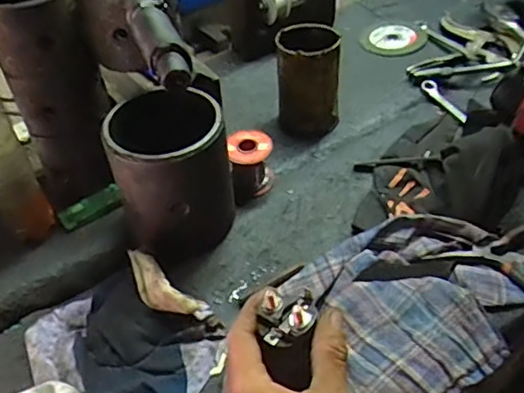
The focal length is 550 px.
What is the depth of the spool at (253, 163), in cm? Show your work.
Edges: (239, 130), (247, 203)
Actual size ≈ 8.0 cm
Size in the image = √((247 - 239)² + (203 - 130)²) = 73 px
Depth = focal length × actual size / size in the image = 550 × 8.0 / 73 = 60.3 cm
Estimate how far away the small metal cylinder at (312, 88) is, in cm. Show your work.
Edges: (308, 23), (308, 140)
Actual size ≈ 13.9 cm
Size in the image = 140 - 23 = 117 px
Depth = focal length × actual size / size in the image = 550 × 13.9 / 117 = 65.3 cm
